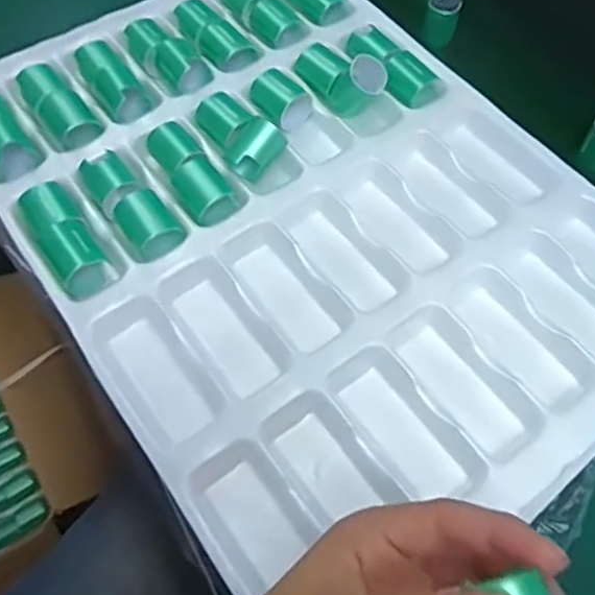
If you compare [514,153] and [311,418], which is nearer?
[311,418]

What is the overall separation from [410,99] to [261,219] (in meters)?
0.15

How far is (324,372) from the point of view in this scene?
36.3cm

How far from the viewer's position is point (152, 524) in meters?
0.49

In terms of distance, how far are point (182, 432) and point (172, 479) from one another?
2.5cm

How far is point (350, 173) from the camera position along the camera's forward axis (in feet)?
1.42

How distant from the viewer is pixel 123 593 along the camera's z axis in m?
0.48

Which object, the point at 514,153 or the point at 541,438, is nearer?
the point at 541,438

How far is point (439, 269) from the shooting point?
15.52 inches

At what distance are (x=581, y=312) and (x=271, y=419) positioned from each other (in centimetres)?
19.1

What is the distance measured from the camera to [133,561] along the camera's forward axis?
0.48m

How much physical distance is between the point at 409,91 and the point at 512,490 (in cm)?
27.8

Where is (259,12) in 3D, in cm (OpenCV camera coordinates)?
(-2.7, -21.9, 49.6)

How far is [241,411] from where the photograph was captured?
0.35 meters

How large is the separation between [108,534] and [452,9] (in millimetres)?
514

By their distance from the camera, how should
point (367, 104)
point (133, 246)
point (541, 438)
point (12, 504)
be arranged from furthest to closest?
1. point (12, 504)
2. point (367, 104)
3. point (133, 246)
4. point (541, 438)

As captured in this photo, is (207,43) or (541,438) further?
(207,43)

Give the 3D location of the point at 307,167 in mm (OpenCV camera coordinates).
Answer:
(8, -87, 433)

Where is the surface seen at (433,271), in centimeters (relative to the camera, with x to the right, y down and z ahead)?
(8.4, -1.6, 39.4)

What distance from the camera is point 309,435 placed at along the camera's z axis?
36.1cm

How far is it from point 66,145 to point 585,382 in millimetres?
360

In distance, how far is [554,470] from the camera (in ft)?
1.09

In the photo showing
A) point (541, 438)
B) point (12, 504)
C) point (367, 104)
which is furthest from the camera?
point (12, 504)
